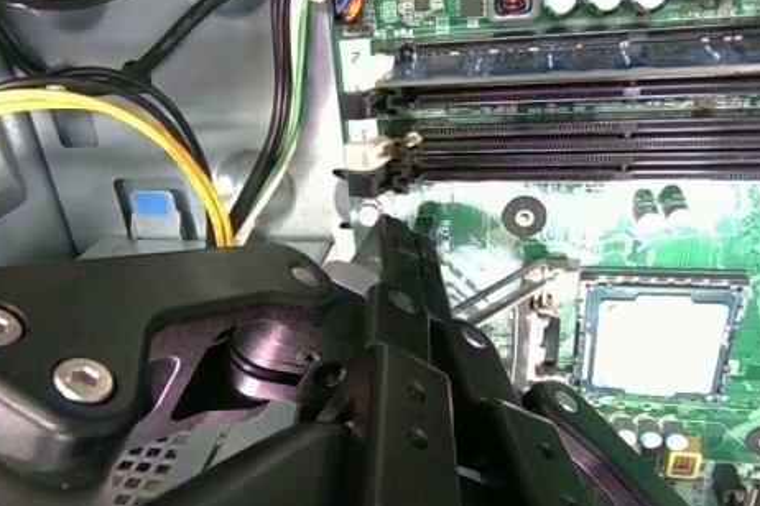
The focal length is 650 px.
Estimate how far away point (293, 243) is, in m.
0.21
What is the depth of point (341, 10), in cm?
15.0
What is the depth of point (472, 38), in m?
0.15
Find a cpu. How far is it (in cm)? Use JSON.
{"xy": [658, 342], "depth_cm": 18.2}
